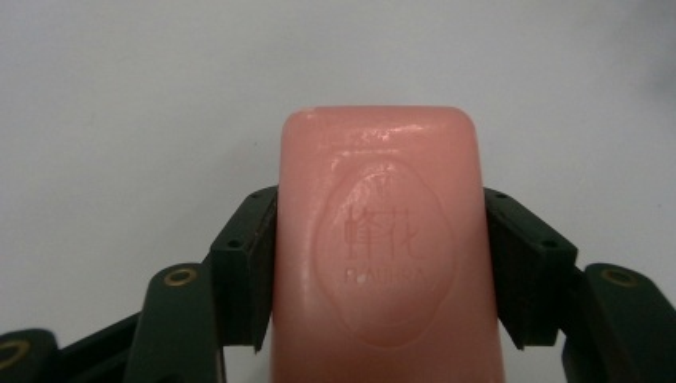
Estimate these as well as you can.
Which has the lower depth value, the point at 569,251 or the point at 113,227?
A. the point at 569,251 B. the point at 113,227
A
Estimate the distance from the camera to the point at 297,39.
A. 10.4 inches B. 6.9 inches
B
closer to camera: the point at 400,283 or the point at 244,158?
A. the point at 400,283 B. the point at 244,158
A
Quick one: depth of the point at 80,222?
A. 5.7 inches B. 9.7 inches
A
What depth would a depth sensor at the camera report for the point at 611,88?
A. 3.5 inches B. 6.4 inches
B
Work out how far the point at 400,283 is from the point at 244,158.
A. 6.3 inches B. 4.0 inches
B
